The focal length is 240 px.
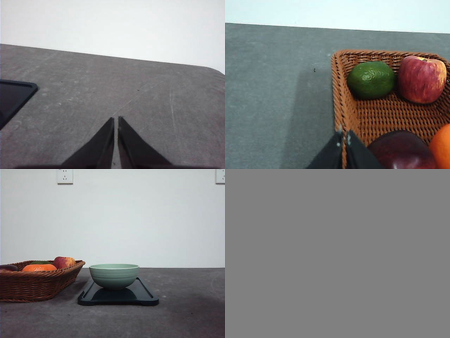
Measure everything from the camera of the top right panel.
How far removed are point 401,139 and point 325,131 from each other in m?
0.13

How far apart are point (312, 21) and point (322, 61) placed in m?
0.24

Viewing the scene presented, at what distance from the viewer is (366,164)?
0.09 metres

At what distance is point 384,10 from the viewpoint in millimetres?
698

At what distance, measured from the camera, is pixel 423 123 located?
32.9 centimetres

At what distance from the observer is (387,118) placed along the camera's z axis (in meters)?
0.34

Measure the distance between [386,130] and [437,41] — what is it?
46.3 cm

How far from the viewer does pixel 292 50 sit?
1.845 feet

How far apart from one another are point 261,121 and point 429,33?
0.61m

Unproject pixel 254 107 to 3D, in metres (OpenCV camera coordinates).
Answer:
(-0.124, 0.034, 0.361)

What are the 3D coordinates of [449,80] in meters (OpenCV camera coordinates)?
(0.174, -0.006, 0.360)

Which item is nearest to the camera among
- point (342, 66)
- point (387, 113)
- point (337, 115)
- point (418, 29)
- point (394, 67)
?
point (337, 115)

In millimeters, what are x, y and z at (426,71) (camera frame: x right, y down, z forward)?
(126, -19, 332)

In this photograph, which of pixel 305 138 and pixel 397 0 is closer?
pixel 305 138

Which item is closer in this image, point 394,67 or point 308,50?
point 394,67

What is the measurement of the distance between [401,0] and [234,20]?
0.49 metres

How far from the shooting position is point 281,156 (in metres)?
0.28

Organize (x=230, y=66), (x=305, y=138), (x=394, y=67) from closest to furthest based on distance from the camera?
(x=305, y=138) < (x=394, y=67) < (x=230, y=66)

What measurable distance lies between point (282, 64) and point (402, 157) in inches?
14.02

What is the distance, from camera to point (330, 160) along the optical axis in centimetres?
9.4

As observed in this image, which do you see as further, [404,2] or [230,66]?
[404,2]

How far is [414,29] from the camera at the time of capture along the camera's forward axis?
0.73m

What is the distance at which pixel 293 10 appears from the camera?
693 mm
